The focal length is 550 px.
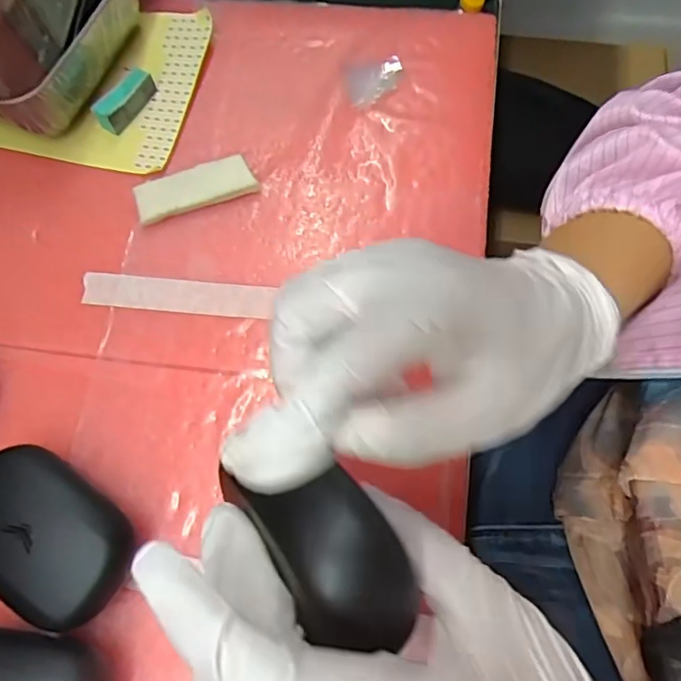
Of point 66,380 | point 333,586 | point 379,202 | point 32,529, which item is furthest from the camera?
point 379,202

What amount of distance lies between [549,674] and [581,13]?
3.083 feet

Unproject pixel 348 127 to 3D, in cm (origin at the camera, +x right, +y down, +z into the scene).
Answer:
(0.5, -13.2, 34.2)

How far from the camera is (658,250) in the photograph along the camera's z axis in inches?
9.55

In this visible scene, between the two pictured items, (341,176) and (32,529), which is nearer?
(32,529)

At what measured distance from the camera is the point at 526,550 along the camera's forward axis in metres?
0.310

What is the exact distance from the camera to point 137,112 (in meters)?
0.342

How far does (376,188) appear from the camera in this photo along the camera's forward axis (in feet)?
1.082

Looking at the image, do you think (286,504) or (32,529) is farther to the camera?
(32,529)

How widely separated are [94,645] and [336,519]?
16.8 centimetres

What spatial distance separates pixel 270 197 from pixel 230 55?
0.111 metres

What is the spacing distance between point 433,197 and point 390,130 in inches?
2.13

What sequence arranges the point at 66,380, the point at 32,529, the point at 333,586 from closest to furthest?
the point at 333,586
the point at 32,529
the point at 66,380

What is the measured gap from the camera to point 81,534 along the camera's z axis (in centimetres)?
23.9

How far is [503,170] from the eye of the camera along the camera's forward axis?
0.510m

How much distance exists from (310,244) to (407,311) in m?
0.165

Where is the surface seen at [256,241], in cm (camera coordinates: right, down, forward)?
(-4.8, -5.7, 31.8)

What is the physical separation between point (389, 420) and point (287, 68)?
27.6cm

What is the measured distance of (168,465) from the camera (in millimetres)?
281

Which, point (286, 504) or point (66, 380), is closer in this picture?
point (286, 504)

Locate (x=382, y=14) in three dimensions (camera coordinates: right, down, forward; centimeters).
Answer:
(2.8, -21.6, 36.5)

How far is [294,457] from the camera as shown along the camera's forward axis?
6.44 inches

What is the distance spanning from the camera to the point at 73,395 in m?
0.294
